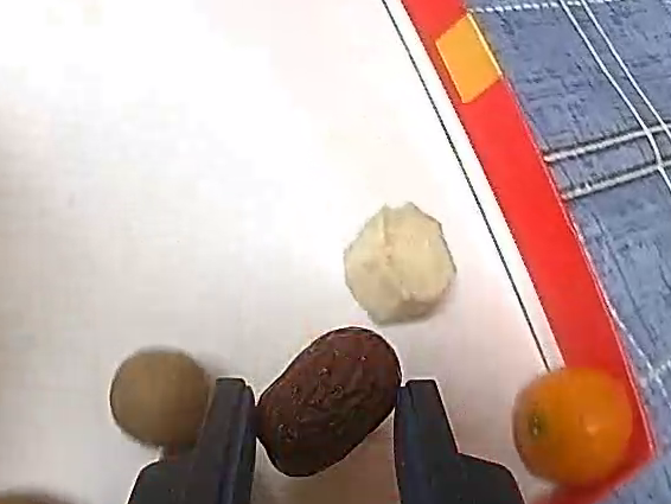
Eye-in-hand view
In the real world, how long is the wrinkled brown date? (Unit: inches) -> It's about 1.1 in long.
